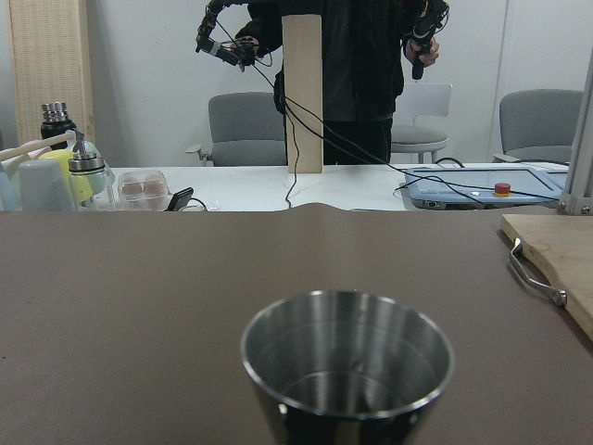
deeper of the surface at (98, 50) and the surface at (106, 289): The surface at (98, 50).
